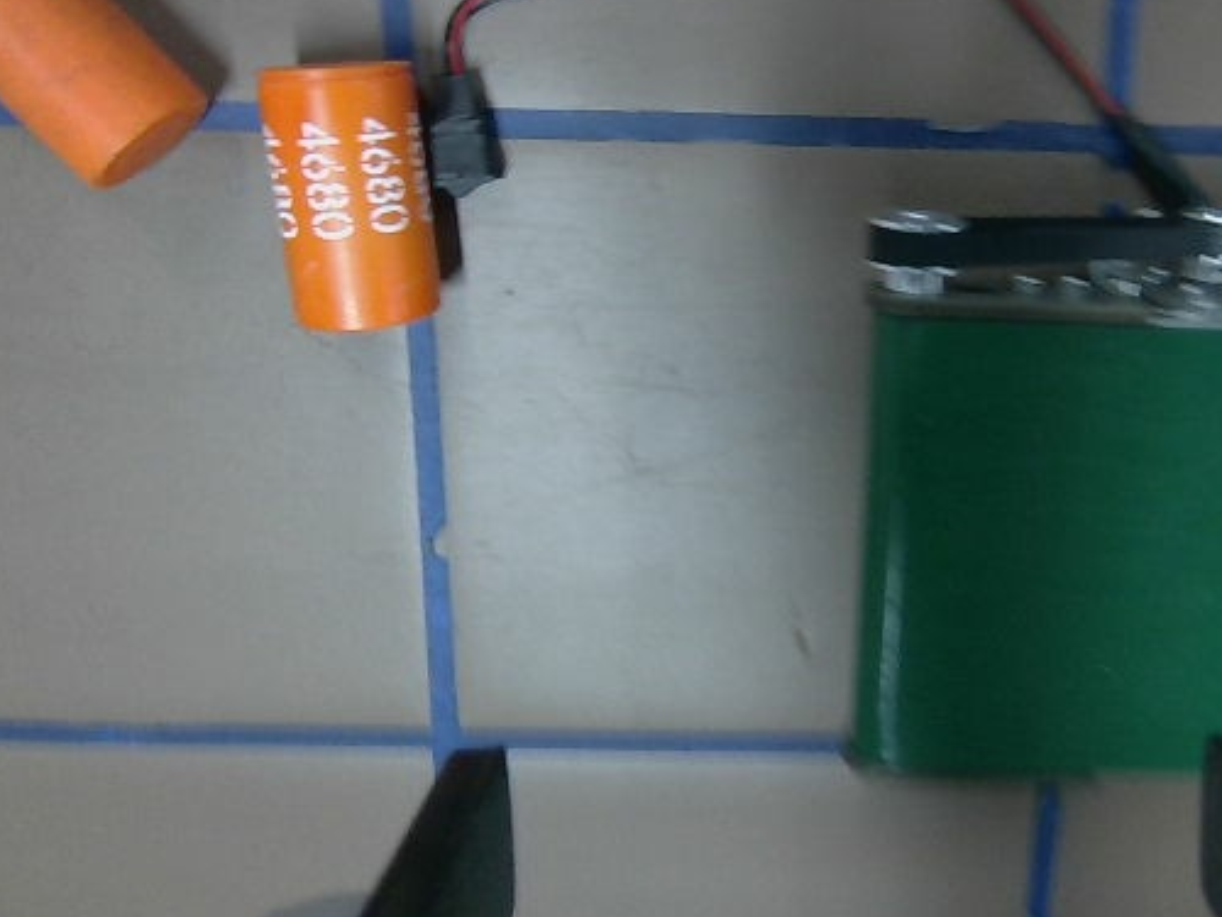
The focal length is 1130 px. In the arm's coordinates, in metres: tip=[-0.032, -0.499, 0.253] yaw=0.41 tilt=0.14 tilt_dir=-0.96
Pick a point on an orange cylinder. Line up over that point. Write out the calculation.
Orange cylinder: pixel (76, 72)
Where the gripper would land: (778, 345)
Offset right in the image ~ -0.209 m
Offset up in the image ~ 0.099 m
Image right, in the arm's axes = (cos(yaw), sin(yaw)) = (cos(0.41), sin(0.41)) = (0.917, 0.399)
Image up, in the arm's axes = (-sin(yaw), cos(yaw)) = (-0.399, 0.917)
Move = offset right * image right + offset up * image up = -0.209 * (0.917, 0.399) + 0.099 * (-0.399, 0.917) = (-0.231, 0.007) m
Target = tip + move = (-0.032, -0.499) + (-0.231, 0.007) = (-0.263, -0.492) m
Length of the move = sqrt((-0.231)**2 + 0.007**2) = 0.231 m
Lined up to begin with (within 0.02 m)? 0.231 >= 0.02, so no
